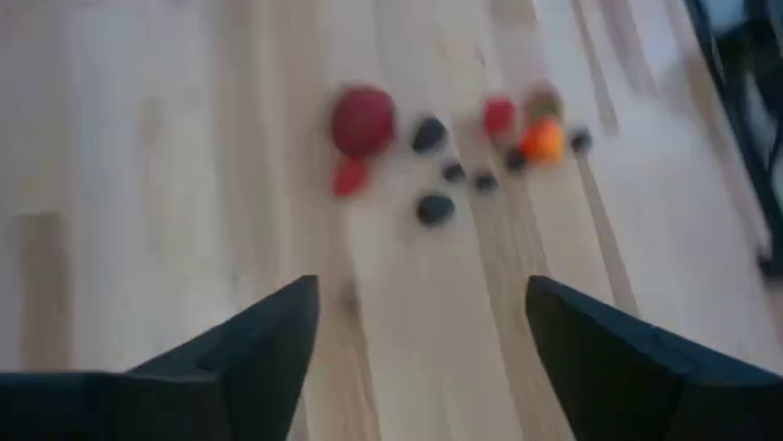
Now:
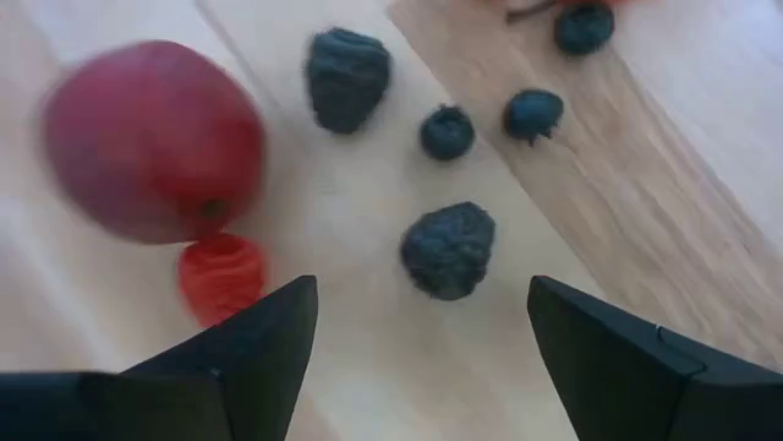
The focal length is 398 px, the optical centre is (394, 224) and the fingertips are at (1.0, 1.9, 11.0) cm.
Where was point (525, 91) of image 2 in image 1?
[488, 173]
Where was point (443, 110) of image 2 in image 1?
[456, 164]
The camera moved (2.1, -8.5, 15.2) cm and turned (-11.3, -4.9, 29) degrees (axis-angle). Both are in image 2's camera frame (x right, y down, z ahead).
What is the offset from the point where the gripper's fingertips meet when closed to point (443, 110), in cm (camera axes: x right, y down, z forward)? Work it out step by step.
Match in image 1: (456, 164)
Lens distortion: small
Without the rotation = (456, 164) rotated by (11.3, 4.9, -29) degrees = (434, 48)
Parallax in y = 48 - 110 = -62 px
Pixels from centre = 48 - 224 = -176 px
Depth = (focal length * move down - pixels from centre * move ahead) / parallax = (398 * (-8.5) - (-176) * 15.2) / (-62) = (-3383 - (-2675.2)) / (-62) = -707.8 / (-62) = 11.4 cm
Right of the camera = (x - centre x) * depth / focal length = (443 - 394) * 11.4 / 398 = 1.4 cm
Down from the camera = (y - centre y) * depth / focal length = (110 - 224) * 11.4 / 398 = -3.3 cm
From the fingertips = (right, down, depth) - fingertips = (1.4, -3.3, 11.4) - (1.0, 1.9, 11.0) = (0.4, -5.2, 0.4) cm
Would closing now pinch that exact spot? no
